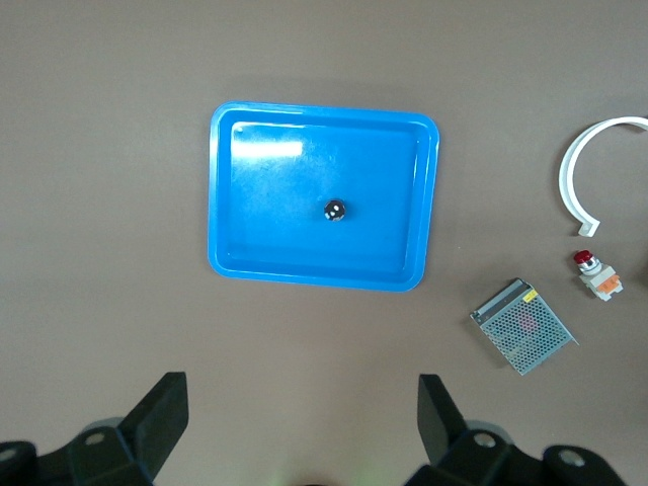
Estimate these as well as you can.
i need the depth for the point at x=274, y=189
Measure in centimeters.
Depth: 61.4 centimeters.
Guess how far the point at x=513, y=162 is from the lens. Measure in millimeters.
Maybe 594 millimeters.
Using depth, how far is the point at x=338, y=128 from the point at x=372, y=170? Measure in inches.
Estimated: 3.2 inches.
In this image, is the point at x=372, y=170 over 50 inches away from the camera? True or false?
False
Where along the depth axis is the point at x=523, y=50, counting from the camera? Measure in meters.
That's 0.565 meters.
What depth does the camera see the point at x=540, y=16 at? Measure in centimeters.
55.7 centimeters.
